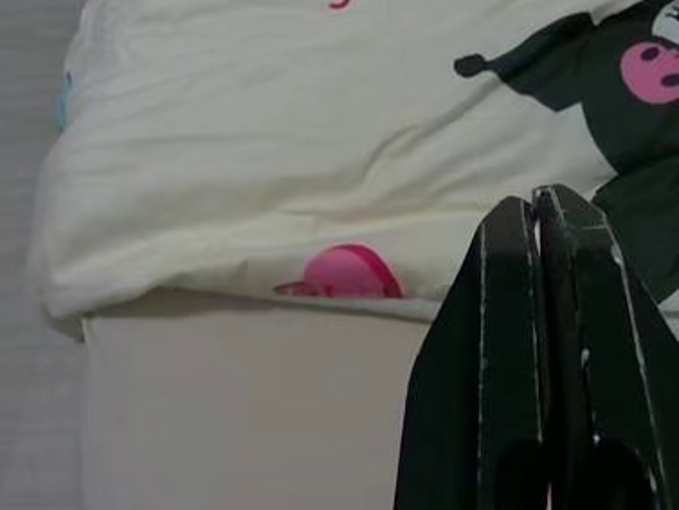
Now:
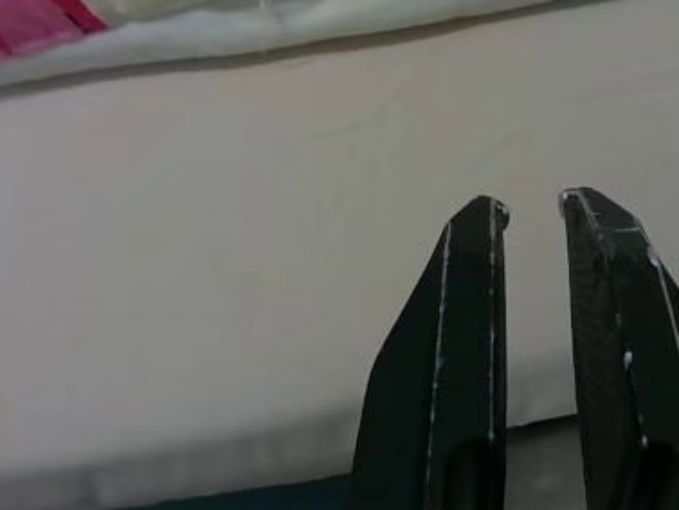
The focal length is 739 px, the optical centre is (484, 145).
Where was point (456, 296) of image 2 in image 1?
on the gripper
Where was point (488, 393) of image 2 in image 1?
on the gripper
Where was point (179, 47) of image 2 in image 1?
hidden
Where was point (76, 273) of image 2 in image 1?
[347, 451]
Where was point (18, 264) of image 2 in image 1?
[304, 435]
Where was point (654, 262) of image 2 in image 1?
on the gripper
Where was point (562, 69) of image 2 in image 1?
out of view
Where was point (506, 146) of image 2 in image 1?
hidden
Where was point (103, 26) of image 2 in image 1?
[400, 296]
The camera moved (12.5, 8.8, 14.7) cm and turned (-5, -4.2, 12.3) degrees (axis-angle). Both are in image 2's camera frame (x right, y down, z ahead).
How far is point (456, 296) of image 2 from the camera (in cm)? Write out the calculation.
In image 1: it moves with the camera, so can't triangulate
Depth by eye ≈ 8.1 cm
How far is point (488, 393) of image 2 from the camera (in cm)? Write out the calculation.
In image 1: it moves with the camera, so can't triangulate
Depth by eye ≈ 7.0 cm
